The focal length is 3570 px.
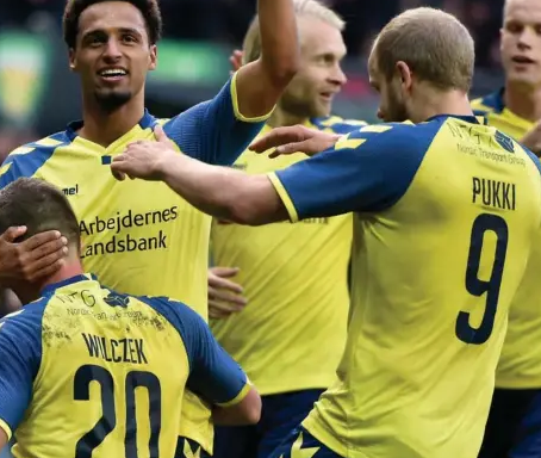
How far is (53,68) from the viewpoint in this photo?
33.9m

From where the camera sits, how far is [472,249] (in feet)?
36.1

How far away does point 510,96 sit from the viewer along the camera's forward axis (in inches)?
629

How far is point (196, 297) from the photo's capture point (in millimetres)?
12271

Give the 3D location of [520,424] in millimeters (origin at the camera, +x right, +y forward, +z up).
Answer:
(1072, 15337, -837)

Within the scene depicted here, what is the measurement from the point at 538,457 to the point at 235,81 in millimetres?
3599

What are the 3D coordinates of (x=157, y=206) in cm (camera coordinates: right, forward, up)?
(-38, 1214, 7)

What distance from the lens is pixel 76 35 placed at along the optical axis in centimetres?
1242

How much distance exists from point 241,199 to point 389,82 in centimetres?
119

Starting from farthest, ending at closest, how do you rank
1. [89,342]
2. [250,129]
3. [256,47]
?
[256,47]
[250,129]
[89,342]

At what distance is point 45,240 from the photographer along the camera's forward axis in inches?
410

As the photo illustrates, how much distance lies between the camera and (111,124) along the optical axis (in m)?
12.4

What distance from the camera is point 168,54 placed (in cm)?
3454

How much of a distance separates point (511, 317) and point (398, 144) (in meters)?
4.91

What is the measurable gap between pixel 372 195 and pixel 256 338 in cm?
415

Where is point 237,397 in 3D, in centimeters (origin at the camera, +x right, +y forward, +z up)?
(-10, 1129, -53)

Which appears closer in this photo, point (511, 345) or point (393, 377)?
point (393, 377)

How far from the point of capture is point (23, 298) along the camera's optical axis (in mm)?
10744

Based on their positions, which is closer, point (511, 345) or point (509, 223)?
point (509, 223)

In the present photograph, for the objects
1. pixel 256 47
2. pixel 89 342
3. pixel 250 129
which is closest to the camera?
pixel 89 342

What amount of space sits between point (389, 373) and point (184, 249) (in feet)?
4.54

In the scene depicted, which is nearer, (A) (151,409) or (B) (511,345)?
(A) (151,409)

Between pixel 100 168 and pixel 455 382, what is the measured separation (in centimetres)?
177
